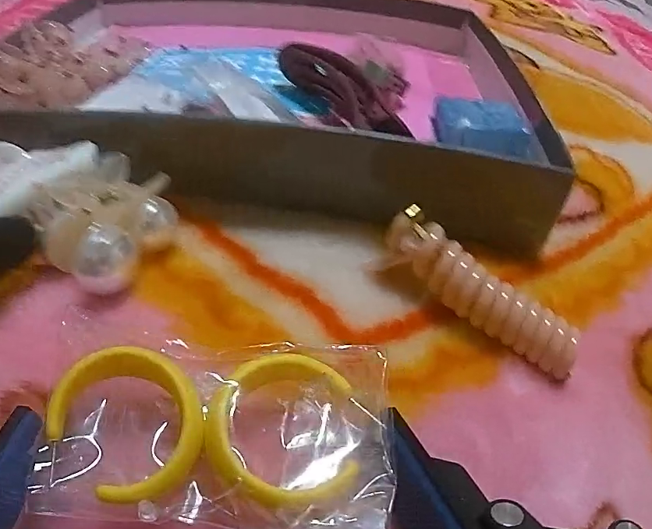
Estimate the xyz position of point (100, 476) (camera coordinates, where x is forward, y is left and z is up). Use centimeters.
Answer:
(9.4, 5.0, -4.9)

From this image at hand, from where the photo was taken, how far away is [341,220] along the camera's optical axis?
184mm

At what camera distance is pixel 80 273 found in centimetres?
13.6

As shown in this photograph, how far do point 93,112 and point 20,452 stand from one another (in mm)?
126

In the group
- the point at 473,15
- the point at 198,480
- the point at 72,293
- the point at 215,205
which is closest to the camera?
the point at 198,480

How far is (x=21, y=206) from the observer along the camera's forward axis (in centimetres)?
14.2

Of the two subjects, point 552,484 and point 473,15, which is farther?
point 473,15

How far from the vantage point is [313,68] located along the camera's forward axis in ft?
0.79

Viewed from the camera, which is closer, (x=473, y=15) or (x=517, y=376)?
(x=517, y=376)

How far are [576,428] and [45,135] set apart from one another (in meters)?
0.22

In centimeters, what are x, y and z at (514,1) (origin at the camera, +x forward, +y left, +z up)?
(52.7, -26.8, 33.8)

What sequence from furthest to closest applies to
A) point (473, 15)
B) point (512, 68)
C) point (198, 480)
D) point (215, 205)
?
1. point (473, 15)
2. point (512, 68)
3. point (215, 205)
4. point (198, 480)

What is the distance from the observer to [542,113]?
0.663 ft

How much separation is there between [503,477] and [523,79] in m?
0.20

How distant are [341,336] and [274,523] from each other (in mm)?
63

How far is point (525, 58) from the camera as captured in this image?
14.43 inches

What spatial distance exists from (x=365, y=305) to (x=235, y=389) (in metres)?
0.06

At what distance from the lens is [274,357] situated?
0.11m

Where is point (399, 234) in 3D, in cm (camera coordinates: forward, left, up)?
(15.6, -2.4, 1.0)

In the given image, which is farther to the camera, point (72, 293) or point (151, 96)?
point (151, 96)

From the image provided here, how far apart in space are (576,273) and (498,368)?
0.07 metres

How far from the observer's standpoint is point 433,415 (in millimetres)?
130

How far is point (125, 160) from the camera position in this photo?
0.16 meters
